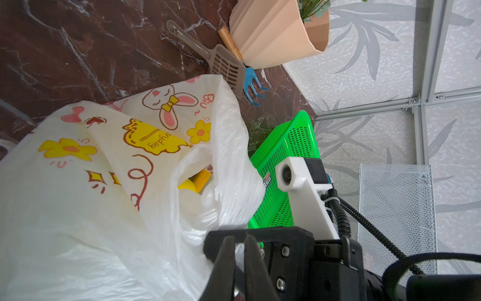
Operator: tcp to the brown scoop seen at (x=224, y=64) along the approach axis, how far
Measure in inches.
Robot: 15.3
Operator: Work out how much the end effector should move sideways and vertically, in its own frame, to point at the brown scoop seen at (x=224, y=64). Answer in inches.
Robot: 1.4 to the left, 3.0 up
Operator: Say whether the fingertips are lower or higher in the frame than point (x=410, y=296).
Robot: higher
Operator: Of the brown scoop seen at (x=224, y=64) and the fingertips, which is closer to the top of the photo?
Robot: the brown scoop seen at (x=224, y=64)
